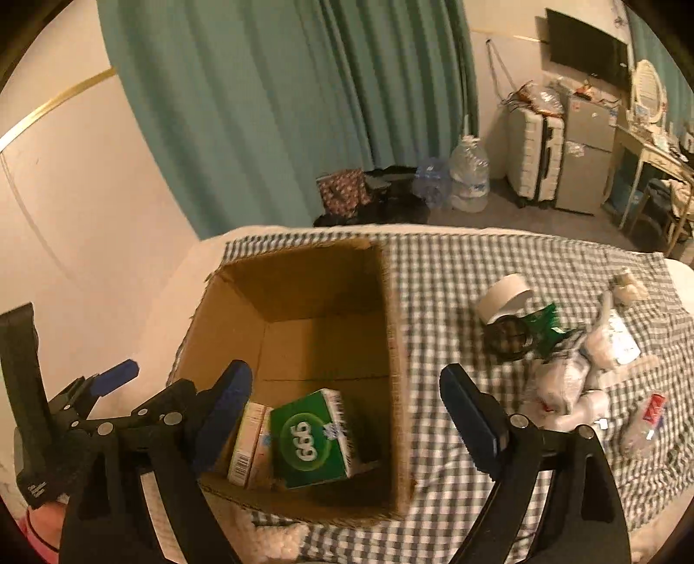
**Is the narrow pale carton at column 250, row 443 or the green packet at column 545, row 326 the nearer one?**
narrow pale carton

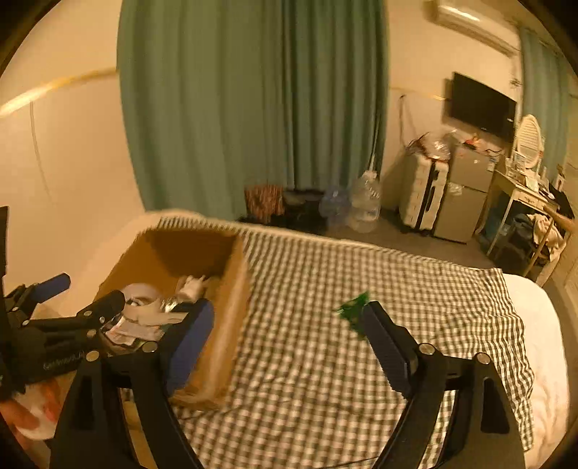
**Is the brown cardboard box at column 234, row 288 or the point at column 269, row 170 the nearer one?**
brown cardboard box at column 234, row 288

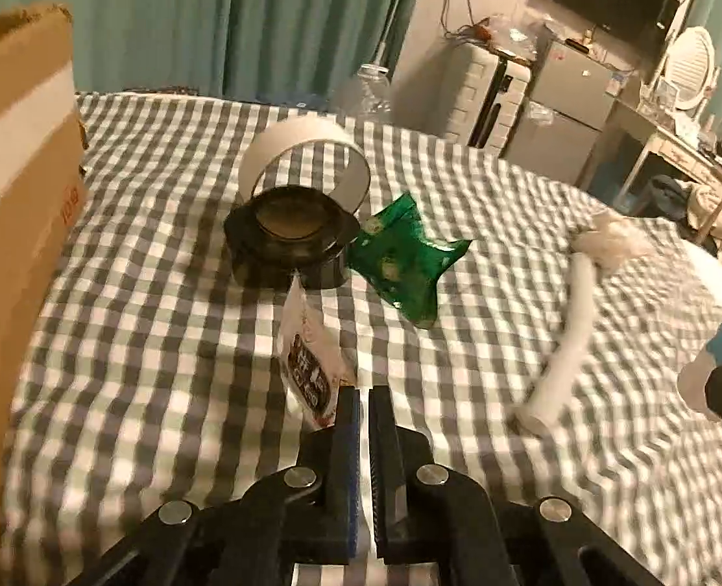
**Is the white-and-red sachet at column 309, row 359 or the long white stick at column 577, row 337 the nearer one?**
white-and-red sachet

